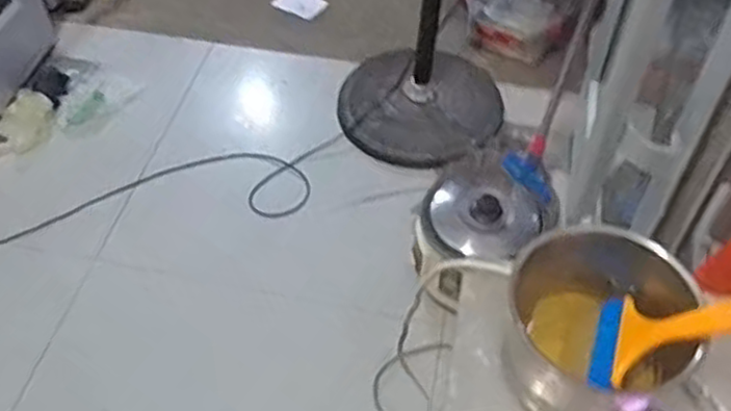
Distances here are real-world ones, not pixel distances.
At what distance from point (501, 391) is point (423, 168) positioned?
120.7 centimetres

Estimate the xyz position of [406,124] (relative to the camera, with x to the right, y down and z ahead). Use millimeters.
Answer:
(104, -212, 1905)

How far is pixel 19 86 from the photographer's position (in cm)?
200.1

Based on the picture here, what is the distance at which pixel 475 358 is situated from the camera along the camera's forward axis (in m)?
0.697

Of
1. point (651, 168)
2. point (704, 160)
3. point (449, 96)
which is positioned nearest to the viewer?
point (704, 160)

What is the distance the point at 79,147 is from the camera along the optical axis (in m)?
1.841

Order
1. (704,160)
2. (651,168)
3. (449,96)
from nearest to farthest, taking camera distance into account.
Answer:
(704,160), (651,168), (449,96)

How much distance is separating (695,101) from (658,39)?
86 mm

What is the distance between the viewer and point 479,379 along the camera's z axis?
2.250 ft

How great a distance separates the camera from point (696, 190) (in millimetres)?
846

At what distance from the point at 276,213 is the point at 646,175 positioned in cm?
106.8

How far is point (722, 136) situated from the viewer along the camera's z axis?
0.775 metres

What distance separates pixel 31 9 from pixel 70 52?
0.506ft

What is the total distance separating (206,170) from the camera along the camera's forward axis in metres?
1.848

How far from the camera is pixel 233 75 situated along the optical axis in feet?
6.629

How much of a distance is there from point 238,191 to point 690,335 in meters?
1.387

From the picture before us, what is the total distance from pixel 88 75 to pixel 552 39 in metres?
1.300

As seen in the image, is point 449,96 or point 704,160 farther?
point 449,96

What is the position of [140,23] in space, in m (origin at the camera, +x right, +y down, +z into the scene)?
(-0.722, -0.586, 2.334)

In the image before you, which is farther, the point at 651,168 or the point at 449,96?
the point at 449,96

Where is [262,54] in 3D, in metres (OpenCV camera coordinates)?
(-0.299, -0.439, 2.115)

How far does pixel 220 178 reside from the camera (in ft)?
6.061
